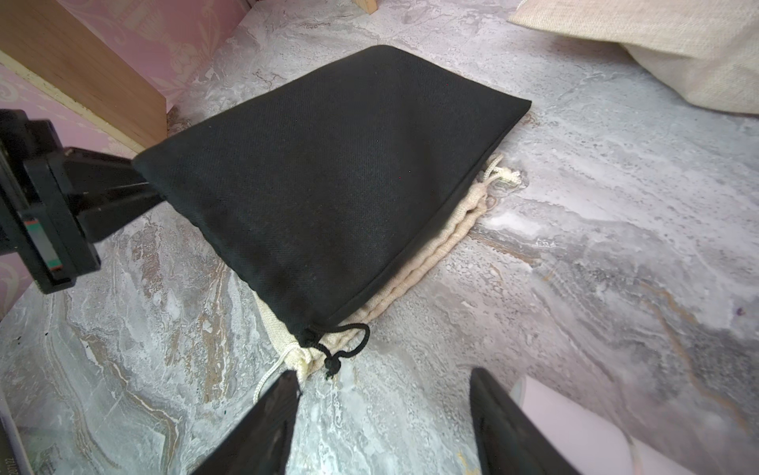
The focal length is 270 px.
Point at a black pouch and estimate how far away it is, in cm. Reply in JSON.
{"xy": [317, 182], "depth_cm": 18.4}
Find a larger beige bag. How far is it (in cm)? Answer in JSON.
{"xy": [691, 40], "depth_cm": 15.7}
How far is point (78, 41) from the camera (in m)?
0.37
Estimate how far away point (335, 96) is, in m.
0.22
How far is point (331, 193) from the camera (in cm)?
18.3
